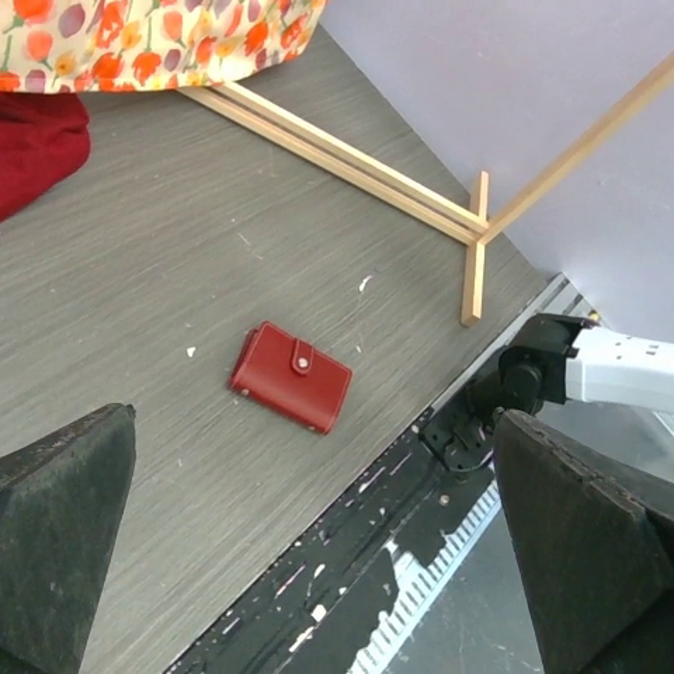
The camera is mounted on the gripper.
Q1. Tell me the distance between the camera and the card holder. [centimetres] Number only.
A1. 57.3

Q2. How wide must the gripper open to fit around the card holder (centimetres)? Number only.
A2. 7.5

